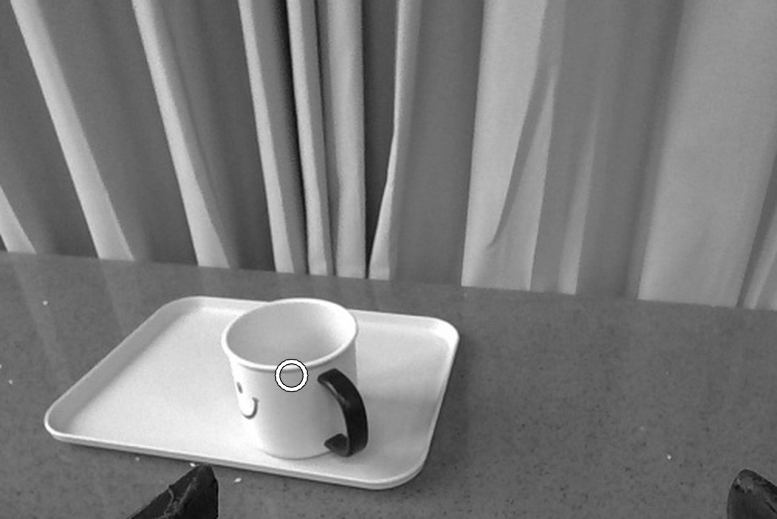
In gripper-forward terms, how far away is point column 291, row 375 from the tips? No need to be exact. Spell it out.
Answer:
Twenty-six centimetres
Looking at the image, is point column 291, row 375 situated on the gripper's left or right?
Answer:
Left
